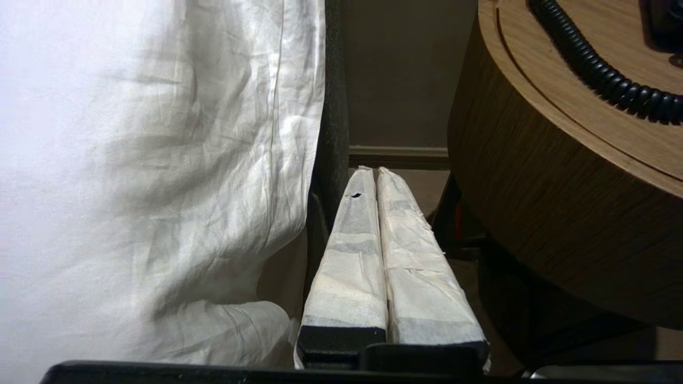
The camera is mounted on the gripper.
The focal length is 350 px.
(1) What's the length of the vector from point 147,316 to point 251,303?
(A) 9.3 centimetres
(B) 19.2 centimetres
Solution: A
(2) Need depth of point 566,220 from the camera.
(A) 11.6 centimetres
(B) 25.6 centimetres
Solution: B
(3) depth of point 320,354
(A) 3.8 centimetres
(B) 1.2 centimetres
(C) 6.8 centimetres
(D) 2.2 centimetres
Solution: C
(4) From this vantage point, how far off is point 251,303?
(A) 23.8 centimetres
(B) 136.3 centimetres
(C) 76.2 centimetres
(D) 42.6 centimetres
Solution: A
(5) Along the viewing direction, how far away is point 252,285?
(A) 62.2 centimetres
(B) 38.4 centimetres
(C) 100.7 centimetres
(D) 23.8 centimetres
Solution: D
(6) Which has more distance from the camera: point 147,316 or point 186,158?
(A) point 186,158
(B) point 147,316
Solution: A
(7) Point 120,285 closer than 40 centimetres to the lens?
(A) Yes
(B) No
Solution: A
